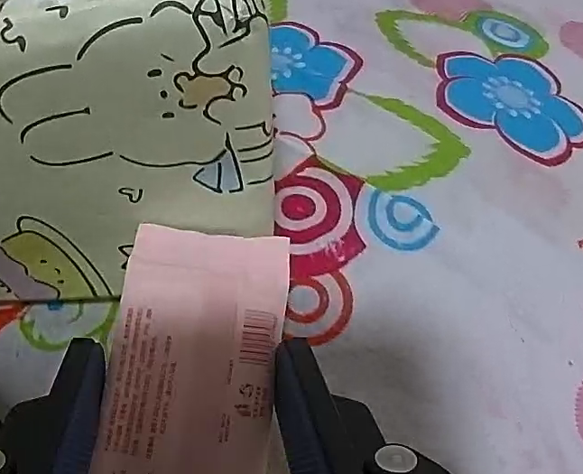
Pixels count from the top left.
From the camera, the spot at pixel (374, 19) is more distant than the spot at pixel (324, 219) by 9.5 cm.
From the camera, the spot at pixel (428, 177) is more distant than the spot at pixel (82, 174) by 8.4 cm.
From the camera, the spot at pixel (427, 355) is more distant than the spot at pixel (220, 325) by 3.2 cm.
The spot at pixel (26, 104) sits 10.3 cm from the camera.
Straight-line distance, the spot at pixel (428, 177) to the spot at pixel (427, 355): 7.4 cm.
The spot at pixel (26, 104) lies at a distance from the spot at pixel (220, 325) of about 6.5 cm.
